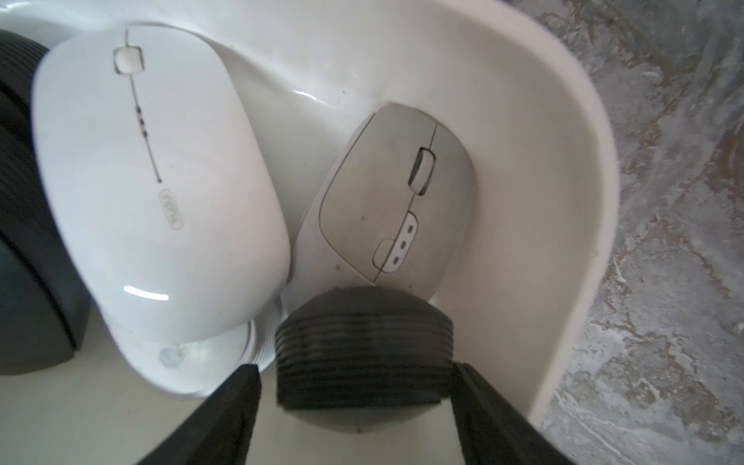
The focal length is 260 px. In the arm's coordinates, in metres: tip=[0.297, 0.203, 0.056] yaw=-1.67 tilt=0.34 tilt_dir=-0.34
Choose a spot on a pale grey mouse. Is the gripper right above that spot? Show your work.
Pale grey mouse: pixel (394, 201)
Spot straight below the gripper: (351, 318)
Error right in the image: about 0.013 m
Error up in the image: about 0.061 m
Image right, in the arm's axes = (cos(yaw), sin(yaw)) = (cos(-1.67), sin(-1.67)) = (-0.099, -0.995)
Image up, in the arm's axes = (-sin(yaw), cos(yaw)) = (0.995, -0.099)
Move = error right * image right + error up * image up = 0.013 * (-0.099, -0.995) + 0.061 * (0.995, -0.099) = (0.059, -0.019) m
Target = tip + move = (0.297, 0.203) + (0.059, -0.019) = (0.356, 0.184) m
Length of the move = sqrt(0.059^2 + (-0.019)^2) = 0.062 m
Lined up (within 0.02 m)? 0.062 >= 0.02, so no
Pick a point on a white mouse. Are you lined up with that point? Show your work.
White mouse: pixel (161, 201)
Spot straight below the gripper: (351, 318)
Error right in the image: about -0.057 m
Error up in the image: about 0.061 m
Image right, in the arm's axes = (cos(yaw), sin(yaw)) = (cos(-1.67), sin(-1.67)) = (-0.099, -0.995)
Image up, in the arm's axes = (-sin(yaw), cos(yaw)) = (0.995, -0.099)
Move = error right * image right + error up * image up = -0.057 * (-0.099, -0.995) + 0.061 * (0.995, -0.099) = (0.066, 0.051) m
Target = tip + move = (0.297, 0.203) + (0.066, 0.051) = (0.363, 0.254) m
Length of the move = sqrt(0.066^2 + 0.051^2) = 0.083 m
Lined up (within 0.02 m)? 0.083 >= 0.02, so no
